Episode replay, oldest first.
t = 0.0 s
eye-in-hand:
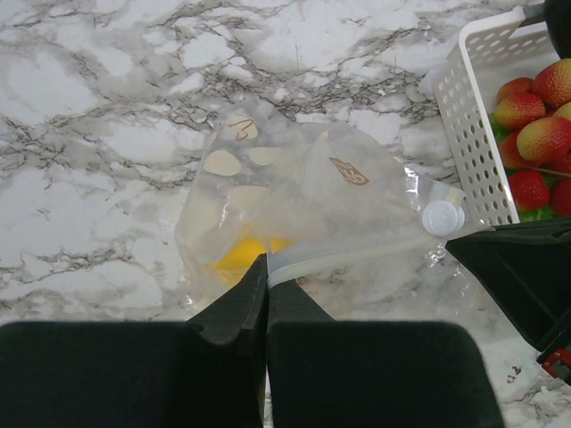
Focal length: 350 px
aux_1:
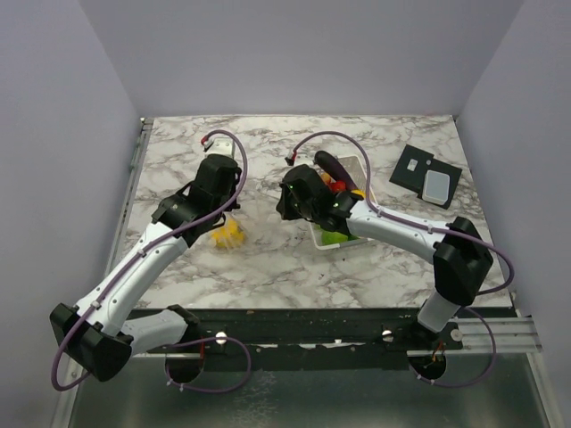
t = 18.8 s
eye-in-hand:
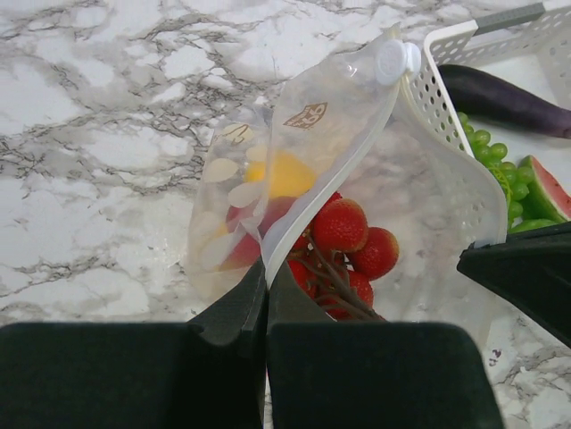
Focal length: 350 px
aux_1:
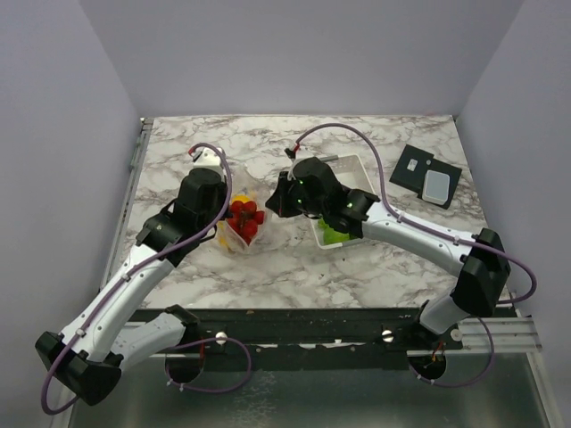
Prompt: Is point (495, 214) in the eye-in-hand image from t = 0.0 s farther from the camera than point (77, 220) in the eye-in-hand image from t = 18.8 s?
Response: No.

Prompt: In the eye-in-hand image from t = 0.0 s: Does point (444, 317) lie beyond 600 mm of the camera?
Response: No.

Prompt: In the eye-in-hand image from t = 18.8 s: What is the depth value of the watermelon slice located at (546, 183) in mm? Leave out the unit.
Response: 382

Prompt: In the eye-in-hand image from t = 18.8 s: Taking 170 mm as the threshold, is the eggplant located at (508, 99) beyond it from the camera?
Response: Yes.

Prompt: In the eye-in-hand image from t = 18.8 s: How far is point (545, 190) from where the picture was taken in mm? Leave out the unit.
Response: 374

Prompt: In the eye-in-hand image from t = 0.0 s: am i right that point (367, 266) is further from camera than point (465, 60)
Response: Yes.

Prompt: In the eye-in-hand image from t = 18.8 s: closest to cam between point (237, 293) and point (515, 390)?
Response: point (237, 293)

